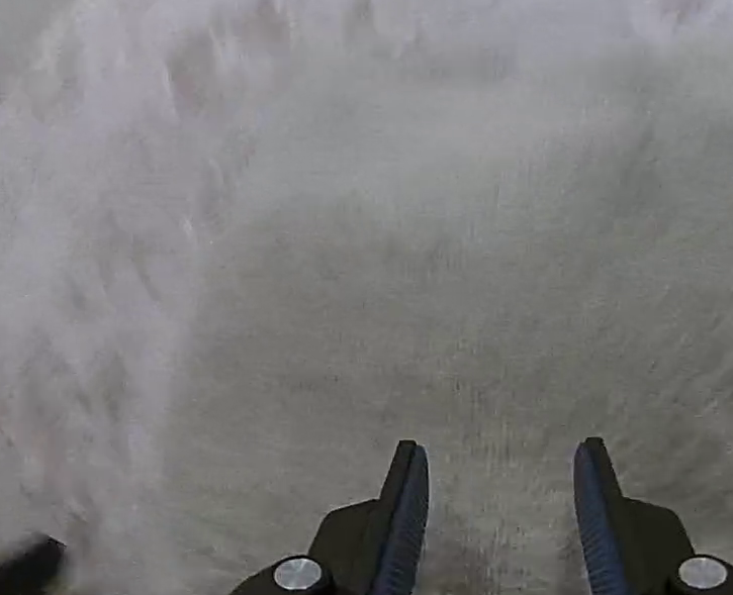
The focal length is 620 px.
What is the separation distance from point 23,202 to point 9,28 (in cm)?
121.5

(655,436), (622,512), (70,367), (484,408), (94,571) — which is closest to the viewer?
(622,512)

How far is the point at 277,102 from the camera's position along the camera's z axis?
0.36 m

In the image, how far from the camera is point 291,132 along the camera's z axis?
0.32 meters

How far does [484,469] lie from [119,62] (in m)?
0.52

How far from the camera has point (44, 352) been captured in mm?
352

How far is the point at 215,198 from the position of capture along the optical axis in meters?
0.33

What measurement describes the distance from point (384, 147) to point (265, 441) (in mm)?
137

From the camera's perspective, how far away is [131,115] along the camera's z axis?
0.45m

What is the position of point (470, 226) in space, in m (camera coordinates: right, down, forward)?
(0.039, -0.026, 0.228)

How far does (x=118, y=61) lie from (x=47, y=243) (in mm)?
220

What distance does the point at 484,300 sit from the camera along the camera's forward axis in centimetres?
21.3

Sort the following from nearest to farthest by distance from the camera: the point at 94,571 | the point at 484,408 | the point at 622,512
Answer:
the point at 622,512 → the point at 484,408 → the point at 94,571

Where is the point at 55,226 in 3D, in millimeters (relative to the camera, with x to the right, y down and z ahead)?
(-239, -52, 426)

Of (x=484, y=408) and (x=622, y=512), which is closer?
(x=622, y=512)

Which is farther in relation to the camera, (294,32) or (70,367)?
(294,32)

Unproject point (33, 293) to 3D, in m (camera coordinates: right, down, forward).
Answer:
(-0.238, -0.003, 0.395)

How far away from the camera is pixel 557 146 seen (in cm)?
22.7

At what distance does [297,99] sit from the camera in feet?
1.13

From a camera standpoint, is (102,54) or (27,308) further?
(102,54)

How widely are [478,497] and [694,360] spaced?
8.0 cm

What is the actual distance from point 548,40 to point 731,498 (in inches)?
8.86

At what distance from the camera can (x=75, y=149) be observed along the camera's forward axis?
1.572 feet
